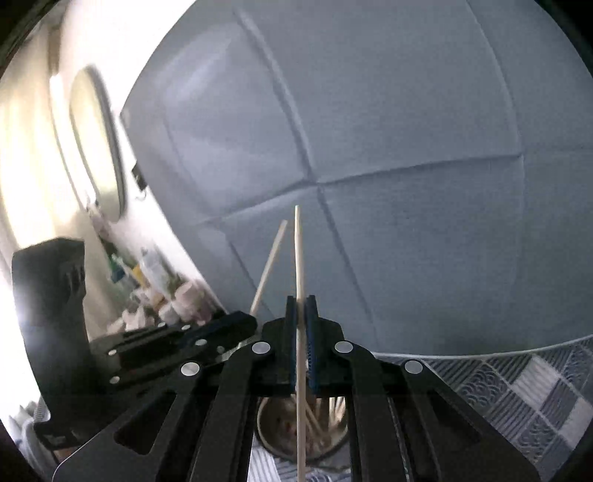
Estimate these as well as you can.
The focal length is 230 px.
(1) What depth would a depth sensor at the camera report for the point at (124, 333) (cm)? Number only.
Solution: 14
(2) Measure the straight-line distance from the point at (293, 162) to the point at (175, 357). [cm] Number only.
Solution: 20
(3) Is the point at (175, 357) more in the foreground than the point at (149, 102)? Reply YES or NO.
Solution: YES
